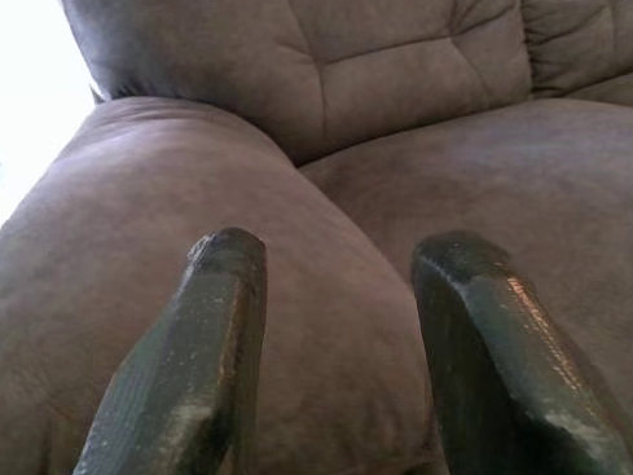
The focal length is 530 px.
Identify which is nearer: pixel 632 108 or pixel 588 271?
pixel 588 271

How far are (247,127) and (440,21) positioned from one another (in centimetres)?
35.6

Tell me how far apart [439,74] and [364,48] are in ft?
0.408

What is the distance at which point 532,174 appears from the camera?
0.530m

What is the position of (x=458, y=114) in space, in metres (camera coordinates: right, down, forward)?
(0.219, -0.191, 0.809)

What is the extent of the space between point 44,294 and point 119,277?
36 mm

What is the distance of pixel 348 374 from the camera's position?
246 mm

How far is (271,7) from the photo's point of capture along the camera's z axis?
69.9 centimetres

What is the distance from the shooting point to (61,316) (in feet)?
0.765

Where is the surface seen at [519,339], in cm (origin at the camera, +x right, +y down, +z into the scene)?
(2.4, 1.2, 6.3)

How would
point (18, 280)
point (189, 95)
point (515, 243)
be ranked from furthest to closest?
1. point (189, 95)
2. point (515, 243)
3. point (18, 280)

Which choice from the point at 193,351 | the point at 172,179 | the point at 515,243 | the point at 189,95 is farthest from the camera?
the point at 189,95

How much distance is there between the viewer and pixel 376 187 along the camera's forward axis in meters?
0.587

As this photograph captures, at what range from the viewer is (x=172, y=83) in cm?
68.0

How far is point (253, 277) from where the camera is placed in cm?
7.9

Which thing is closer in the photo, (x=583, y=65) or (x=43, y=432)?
(x=43, y=432)

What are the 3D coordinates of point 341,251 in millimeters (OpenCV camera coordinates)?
(14, 8, 318)

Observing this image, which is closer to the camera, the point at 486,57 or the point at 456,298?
the point at 456,298

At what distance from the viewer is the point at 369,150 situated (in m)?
0.716

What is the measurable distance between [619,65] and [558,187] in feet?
1.694

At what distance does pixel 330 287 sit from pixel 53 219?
0.578ft

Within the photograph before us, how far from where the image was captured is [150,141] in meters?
0.453

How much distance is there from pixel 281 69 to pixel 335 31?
0.101 meters
